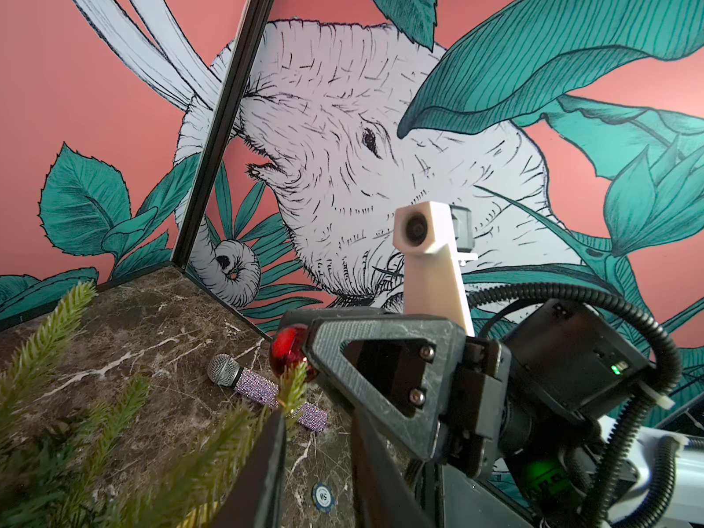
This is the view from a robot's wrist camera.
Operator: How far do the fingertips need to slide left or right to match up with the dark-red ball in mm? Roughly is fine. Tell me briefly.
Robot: Around 14 mm left.
